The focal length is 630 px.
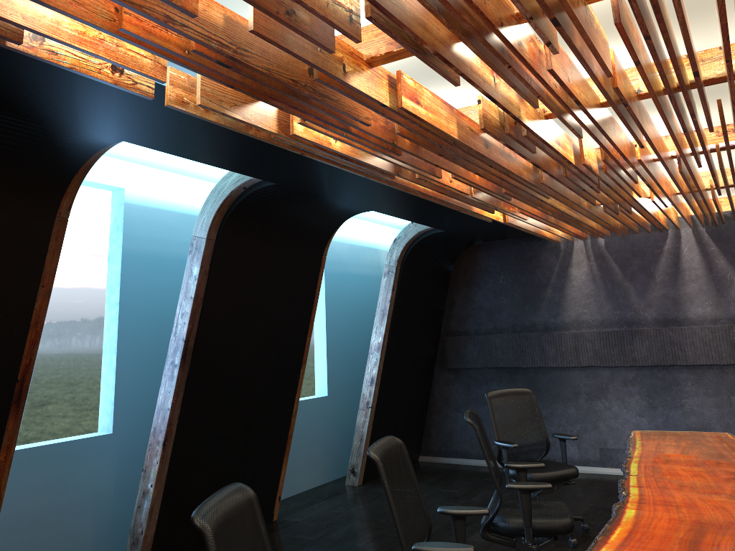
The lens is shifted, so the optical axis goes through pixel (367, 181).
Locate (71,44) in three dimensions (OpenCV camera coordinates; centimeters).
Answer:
(-113, -52, 240)

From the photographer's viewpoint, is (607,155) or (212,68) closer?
(212,68)

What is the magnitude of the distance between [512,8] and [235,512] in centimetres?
234

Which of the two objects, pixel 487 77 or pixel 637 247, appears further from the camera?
pixel 637 247

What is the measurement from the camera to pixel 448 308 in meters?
9.34

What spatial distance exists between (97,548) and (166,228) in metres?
2.86

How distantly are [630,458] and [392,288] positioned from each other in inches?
149

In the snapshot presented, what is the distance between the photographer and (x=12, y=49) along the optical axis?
243 cm

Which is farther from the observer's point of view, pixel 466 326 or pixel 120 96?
pixel 466 326

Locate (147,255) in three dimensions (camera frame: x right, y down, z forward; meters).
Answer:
(-2.17, 0.74, 6.21)

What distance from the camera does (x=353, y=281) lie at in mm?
9318

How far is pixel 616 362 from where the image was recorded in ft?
26.2

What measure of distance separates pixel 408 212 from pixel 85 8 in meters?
4.70

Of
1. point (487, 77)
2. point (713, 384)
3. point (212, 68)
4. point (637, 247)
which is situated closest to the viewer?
point (212, 68)

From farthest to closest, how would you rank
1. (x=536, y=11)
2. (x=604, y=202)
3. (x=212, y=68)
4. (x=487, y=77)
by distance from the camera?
(x=604, y=202) > (x=487, y=77) > (x=212, y=68) > (x=536, y=11)

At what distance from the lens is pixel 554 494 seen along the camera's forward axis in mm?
6960

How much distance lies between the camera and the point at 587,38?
99.2 inches

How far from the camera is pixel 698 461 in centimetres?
451

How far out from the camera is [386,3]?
2.25 m

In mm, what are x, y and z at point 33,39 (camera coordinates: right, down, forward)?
(-1323, -563, 2492)

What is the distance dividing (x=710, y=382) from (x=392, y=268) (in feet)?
13.1

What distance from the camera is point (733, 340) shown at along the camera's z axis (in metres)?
7.37

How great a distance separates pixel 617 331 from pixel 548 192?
11.9ft
